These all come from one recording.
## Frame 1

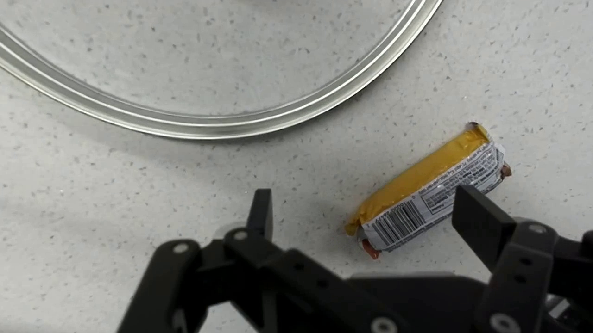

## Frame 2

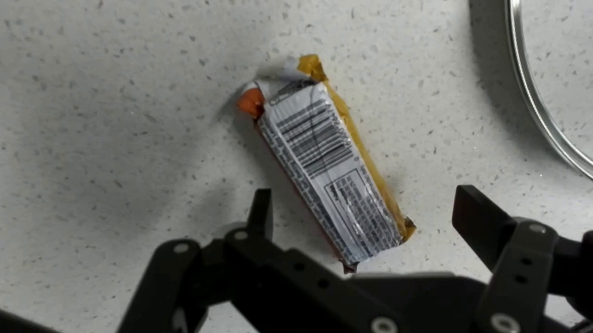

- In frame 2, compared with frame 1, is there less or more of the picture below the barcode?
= more
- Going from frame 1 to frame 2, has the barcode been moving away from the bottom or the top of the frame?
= the bottom
